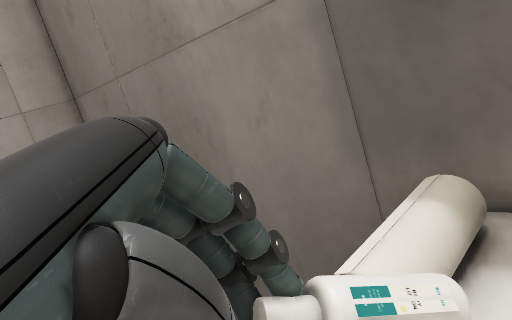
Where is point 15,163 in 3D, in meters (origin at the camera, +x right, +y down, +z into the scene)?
(-0.052, 0.001, 0.087)

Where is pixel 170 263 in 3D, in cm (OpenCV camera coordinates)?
(-1.9, 2.3, 9.1)

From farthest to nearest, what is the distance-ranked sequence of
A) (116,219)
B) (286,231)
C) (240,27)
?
(286,231)
(240,27)
(116,219)

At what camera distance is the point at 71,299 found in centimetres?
7.5

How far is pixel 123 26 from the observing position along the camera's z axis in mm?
882

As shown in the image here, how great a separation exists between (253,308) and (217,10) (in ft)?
1.890

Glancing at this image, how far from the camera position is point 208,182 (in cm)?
16.2

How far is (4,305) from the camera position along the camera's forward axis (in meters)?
0.062

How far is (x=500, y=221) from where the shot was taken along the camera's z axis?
451 millimetres

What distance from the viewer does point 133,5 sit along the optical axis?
82.9cm

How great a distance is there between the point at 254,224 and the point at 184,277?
0.299 ft

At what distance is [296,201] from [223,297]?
60.7cm

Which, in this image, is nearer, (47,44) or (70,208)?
(70,208)

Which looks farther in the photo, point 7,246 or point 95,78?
point 95,78

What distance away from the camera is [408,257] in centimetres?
31.8

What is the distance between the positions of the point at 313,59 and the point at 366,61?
0.083 m

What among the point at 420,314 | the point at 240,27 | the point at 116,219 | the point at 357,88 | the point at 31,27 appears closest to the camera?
the point at 116,219

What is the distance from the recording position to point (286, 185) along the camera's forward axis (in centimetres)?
70.8

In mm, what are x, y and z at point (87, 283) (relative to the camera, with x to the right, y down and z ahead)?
(-33, 24, 79)

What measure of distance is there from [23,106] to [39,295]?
3.989 ft

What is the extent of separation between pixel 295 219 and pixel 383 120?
26.4 cm

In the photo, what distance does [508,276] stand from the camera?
0.359m
